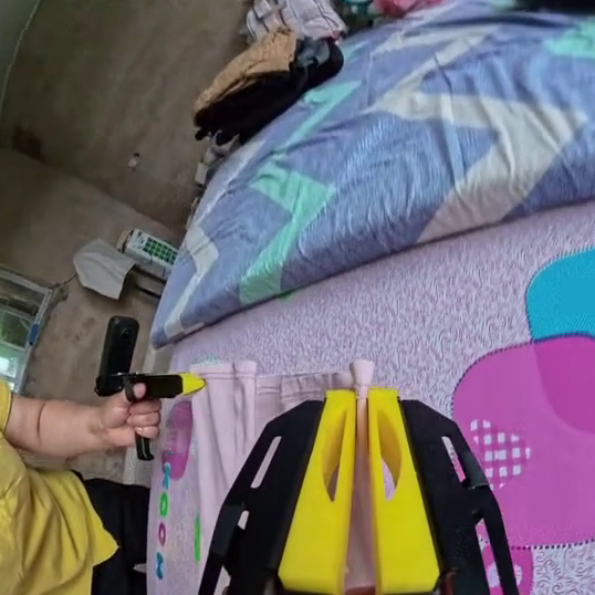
**What is the distance between the camera and the point at (x=450, y=337) (cm)?**
22.2 centimeters

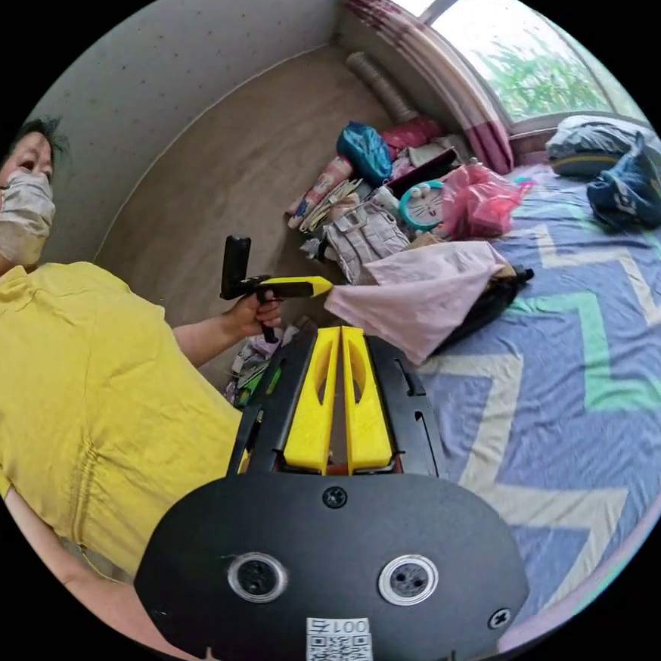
**What is the distance between the camera and the point at (x=467, y=401) (cm)?**
30.8 centimeters

